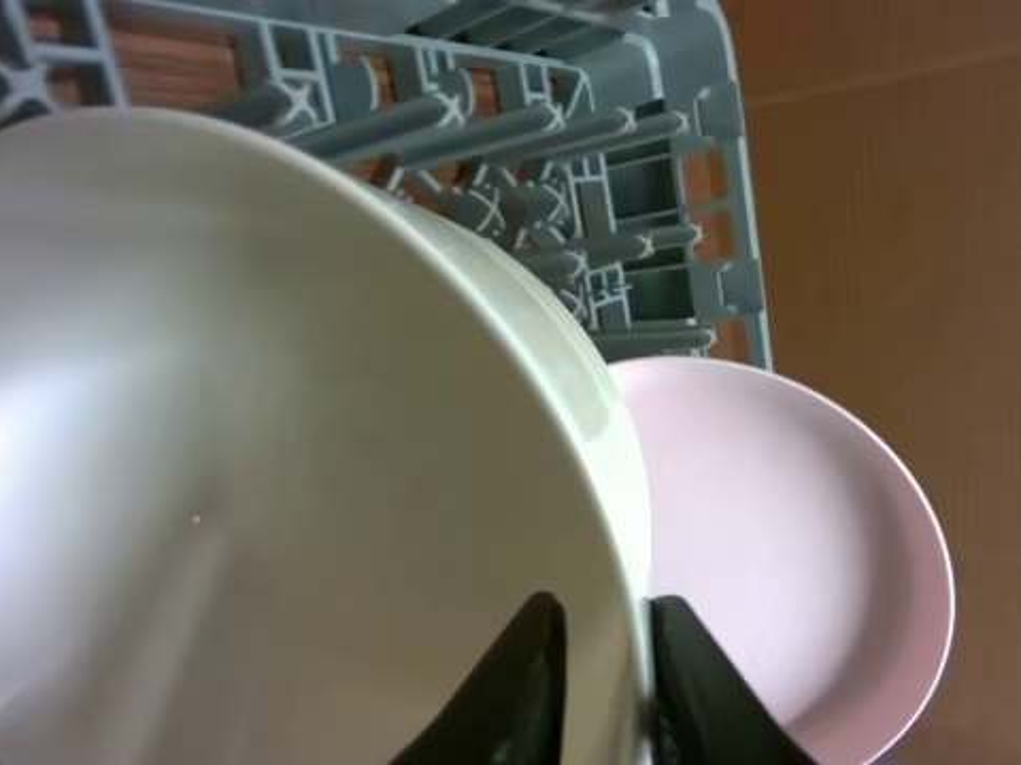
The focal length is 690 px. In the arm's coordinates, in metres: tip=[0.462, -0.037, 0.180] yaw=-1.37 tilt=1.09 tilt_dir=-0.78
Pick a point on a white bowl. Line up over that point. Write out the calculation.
White bowl: pixel (283, 455)
Spot straight below the gripper: (286, 573)
Gap right in the picture ≈ -0.001 m
Gap up in the picture ≈ 0.023 m
Picture right, in the arm's axes = (cos(yaw), sin(yaw)) = (cos(-1.37), sin(-1.37)) = (0.199, -0.980)
Picture up, in the arm's axes = (-sin(yaw), cos(yaw)) = (0.980, 0.199)
Move = gap right × picture right + gap up × picture up = -0.001 × (0.199, -0.980) + 0.023 × (0.980, 0.199) = (0.022, 0.006) m
Goal = tip + move = (0.462, -0.037) + (0.022, 0.006) = (0.484, -0.031) m
Distance to move = √(0.022² + 0.006²) = 0.023 m
Lined up to begin with (within 0.02 m)? 0.023 ≥ 0.02, so no
